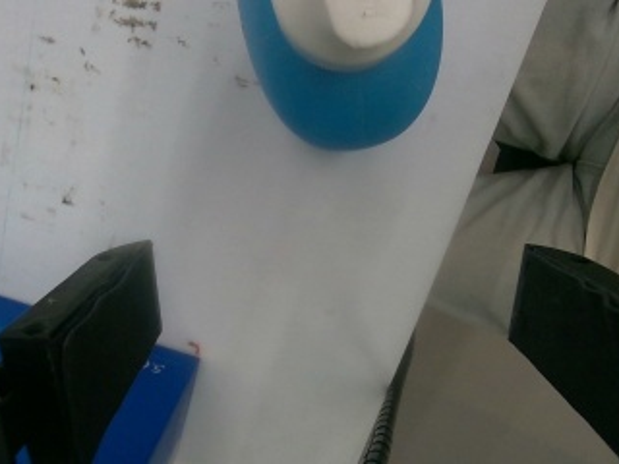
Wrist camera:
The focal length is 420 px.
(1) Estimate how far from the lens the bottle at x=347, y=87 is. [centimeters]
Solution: 10
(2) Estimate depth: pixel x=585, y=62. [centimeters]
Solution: 38
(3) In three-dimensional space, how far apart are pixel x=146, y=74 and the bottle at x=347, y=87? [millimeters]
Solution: 211
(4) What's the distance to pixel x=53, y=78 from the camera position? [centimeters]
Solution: 26
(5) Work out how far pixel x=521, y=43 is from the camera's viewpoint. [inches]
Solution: 10
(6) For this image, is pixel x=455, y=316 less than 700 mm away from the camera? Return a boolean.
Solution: true
